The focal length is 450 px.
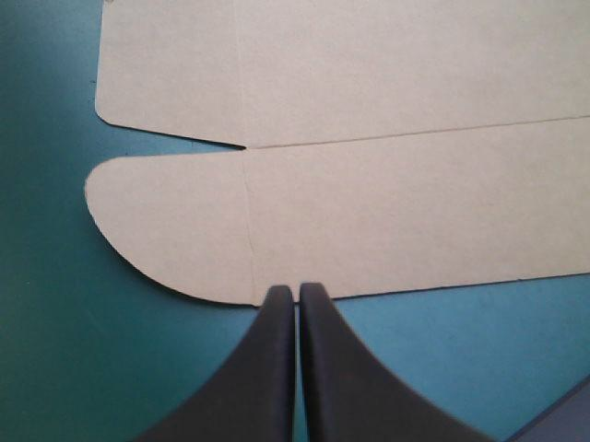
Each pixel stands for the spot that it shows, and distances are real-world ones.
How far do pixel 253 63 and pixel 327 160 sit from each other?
0.095m

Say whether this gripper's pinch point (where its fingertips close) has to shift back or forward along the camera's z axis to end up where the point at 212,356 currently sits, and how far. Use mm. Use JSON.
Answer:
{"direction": "forward", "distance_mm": 107}

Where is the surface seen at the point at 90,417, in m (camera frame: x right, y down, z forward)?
(-0.093, 0.102, 0.215)

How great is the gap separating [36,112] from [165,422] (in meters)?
0.294

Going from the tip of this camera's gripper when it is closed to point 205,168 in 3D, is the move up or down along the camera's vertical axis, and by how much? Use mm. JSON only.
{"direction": "up", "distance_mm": 50}

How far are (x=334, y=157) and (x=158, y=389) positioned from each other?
15.9 centimetres

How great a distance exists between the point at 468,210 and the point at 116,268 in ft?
0.653

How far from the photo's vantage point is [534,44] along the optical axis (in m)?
0.320

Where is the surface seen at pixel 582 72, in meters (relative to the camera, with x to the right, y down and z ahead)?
(0.195, -0.085, 0.308)

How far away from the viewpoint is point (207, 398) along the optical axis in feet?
0.229

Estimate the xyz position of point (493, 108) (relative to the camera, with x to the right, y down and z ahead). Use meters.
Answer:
(0.130, -0.058, 0.295)

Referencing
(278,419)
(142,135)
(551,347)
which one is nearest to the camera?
(278,419)

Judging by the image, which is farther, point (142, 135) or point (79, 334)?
point (142, 135)

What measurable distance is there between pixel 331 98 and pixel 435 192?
9.2 centimetres

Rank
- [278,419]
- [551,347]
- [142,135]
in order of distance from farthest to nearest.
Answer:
[142,135]
[551,347]
[278,419]

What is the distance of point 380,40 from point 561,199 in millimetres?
158

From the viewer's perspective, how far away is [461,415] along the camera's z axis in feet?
0.705

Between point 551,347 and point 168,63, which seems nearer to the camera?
point 551,347

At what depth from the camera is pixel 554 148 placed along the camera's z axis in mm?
280

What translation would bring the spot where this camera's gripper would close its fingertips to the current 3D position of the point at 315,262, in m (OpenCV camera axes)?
(0.012, 0.004, 0.127)

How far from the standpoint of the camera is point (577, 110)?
294mm

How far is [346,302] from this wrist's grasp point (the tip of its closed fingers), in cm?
12.5

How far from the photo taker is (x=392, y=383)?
7.3cm

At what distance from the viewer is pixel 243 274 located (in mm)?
245

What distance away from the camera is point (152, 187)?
0.889ft

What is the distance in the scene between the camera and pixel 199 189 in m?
0.270

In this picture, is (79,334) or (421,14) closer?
(79,334)
